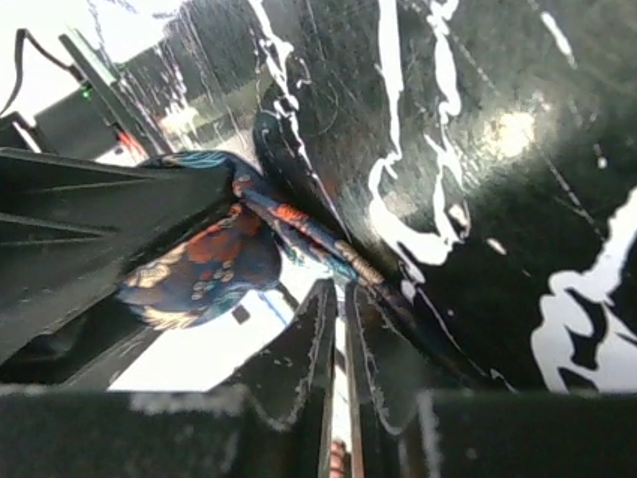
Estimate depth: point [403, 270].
11.9 centimetres
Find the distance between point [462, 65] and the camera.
5.8 centimetres
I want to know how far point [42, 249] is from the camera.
17.3 centimetres
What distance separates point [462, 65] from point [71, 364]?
16.2 centimetres
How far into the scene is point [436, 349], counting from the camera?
12.9 centimetres
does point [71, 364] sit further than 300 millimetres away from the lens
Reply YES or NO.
NO
